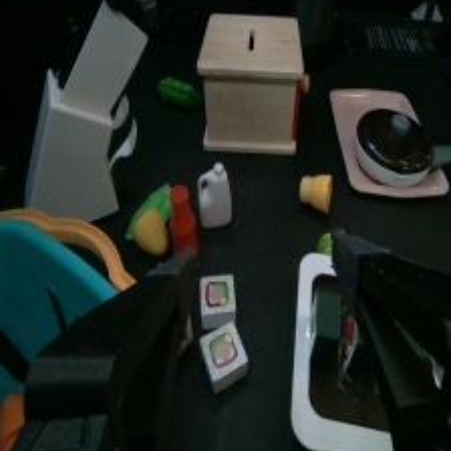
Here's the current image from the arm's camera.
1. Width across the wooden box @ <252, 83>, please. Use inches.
About 5.1 in across.
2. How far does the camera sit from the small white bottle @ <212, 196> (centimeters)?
Somewhere near 37.8 cm.
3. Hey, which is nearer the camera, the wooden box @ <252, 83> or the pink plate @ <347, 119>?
Going with the wooden box.
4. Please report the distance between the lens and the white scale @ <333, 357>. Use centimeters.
I'd say 26.9 cm.
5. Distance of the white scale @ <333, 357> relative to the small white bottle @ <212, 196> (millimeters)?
Approximately 193 mm.
